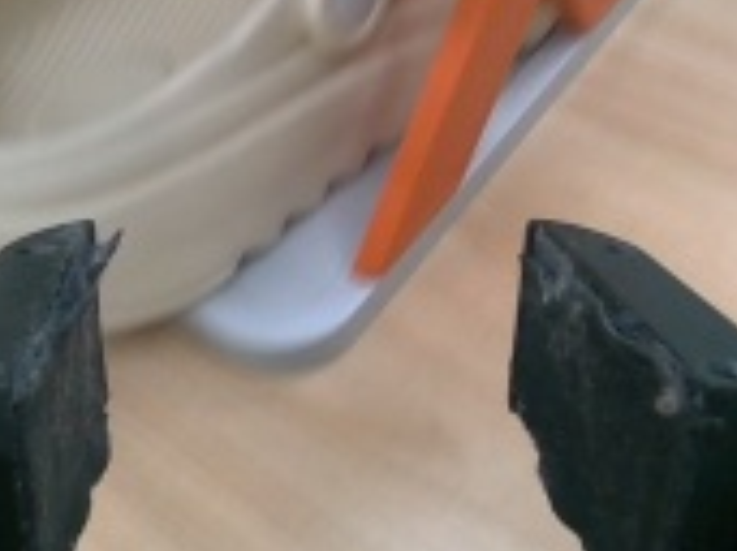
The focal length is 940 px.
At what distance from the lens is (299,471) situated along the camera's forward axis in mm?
207

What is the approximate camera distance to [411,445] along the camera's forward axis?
212 mm

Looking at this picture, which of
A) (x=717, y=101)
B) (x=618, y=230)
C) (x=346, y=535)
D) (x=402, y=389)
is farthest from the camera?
(x=717, y=101)

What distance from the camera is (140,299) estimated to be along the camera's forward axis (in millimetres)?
204

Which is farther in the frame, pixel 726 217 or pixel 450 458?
pixel 726 217

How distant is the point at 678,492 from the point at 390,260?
0.147 meters

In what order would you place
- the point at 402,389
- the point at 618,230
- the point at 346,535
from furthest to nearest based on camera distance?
1. the point at 618,230
2. the point at 402,389
3. the point at 346,535

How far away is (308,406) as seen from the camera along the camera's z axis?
21.7cm

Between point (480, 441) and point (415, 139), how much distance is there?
0.068m

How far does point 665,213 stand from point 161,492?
0.145m

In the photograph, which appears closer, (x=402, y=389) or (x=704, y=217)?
(x=402, y=389)

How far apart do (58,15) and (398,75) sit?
0.087m

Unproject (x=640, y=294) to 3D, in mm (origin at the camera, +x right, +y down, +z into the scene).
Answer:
(24, 2, 89)

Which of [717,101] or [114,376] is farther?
[717,101]

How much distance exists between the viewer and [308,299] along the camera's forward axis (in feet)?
0.725

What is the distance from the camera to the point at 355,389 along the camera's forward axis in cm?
22.0

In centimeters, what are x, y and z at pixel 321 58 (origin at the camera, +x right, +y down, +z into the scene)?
(-1.1, -4.8, 20.6)

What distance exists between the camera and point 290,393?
219mm

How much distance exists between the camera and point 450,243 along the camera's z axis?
0.807 ft

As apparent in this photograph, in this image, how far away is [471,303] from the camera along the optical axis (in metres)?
0.234

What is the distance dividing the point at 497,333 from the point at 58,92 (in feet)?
0.398

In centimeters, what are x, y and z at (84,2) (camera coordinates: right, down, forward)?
(-7.3, -7.0, 23.0)

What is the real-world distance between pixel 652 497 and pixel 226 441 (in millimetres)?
143
